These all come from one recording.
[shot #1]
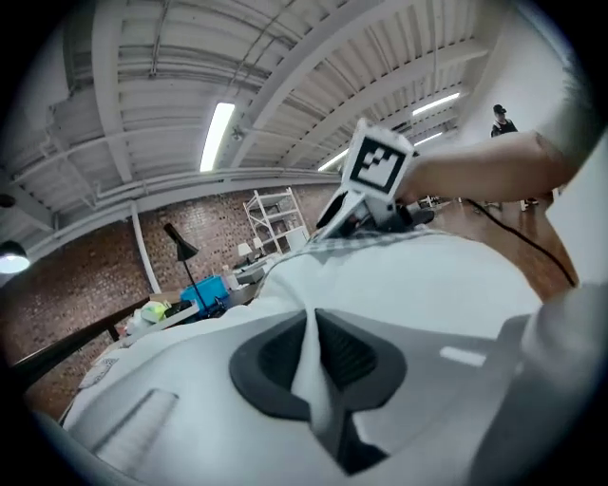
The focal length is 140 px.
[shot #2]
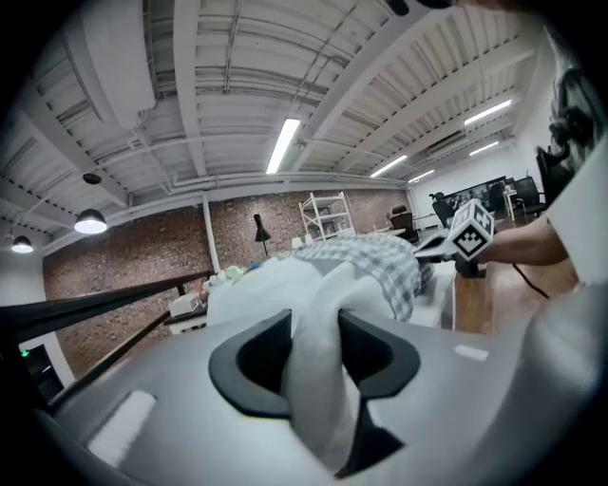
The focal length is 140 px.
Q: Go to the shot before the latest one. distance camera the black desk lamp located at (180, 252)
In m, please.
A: 0.61
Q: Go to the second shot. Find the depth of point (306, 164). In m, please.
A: 3.44
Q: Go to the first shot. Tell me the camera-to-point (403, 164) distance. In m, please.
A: 0.13
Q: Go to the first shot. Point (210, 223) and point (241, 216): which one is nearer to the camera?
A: point (210, 223)
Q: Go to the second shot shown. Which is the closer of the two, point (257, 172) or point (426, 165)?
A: point (257, 172)
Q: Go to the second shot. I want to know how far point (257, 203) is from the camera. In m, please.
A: 3.11
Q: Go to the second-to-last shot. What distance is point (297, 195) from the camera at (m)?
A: 4.18
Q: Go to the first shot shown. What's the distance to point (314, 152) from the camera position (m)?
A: 3.89
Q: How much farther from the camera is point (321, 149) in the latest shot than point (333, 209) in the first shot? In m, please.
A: 2.71
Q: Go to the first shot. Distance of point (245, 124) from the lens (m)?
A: 1.76
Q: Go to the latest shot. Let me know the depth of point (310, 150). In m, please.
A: 2.44
